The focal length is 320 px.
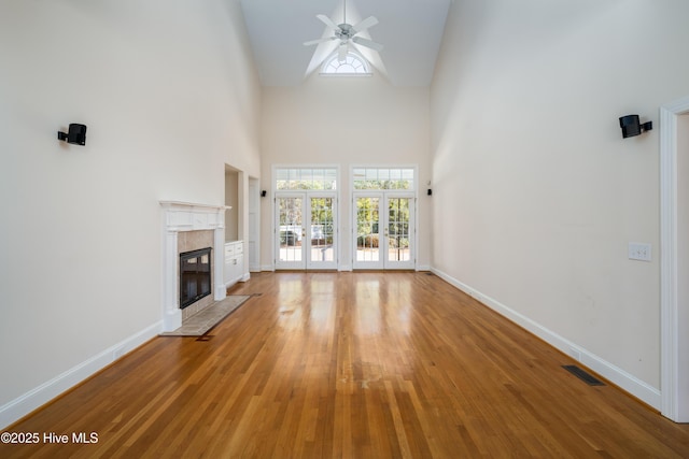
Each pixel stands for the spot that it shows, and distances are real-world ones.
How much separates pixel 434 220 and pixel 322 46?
464 centimetres

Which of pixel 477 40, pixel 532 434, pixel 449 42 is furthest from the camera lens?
pixel 449 42

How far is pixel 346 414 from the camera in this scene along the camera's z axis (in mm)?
2002

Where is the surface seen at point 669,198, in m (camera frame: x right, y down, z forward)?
(1.99, -0.19, 1.97)

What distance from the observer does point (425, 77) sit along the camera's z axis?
7.55 meters

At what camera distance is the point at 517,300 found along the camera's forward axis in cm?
374

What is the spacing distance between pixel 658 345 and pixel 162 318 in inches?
168

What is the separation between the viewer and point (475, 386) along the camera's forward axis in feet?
7.66

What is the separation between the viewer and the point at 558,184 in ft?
9.87

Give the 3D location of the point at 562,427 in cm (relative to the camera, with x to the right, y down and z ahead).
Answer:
(127, 116, 187)

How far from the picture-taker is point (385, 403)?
6.94 feet

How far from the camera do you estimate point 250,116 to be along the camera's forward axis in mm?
6836

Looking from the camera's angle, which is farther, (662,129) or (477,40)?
(477,40)

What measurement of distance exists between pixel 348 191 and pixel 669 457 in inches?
262

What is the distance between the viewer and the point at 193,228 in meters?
4.06

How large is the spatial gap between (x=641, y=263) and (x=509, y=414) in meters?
1.37

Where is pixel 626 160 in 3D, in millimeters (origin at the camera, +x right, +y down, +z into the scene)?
(2010, -492, 2293)

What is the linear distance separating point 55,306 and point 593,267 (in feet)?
13.3

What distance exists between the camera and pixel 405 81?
7637mm

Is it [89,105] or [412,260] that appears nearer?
[89,105]

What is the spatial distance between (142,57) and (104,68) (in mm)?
604

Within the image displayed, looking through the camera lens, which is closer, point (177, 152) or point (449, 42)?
point (177, 152)

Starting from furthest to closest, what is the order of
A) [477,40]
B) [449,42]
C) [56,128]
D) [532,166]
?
1. [449,42]
2. [477,40]
3. [532,166]
4. [56,128]
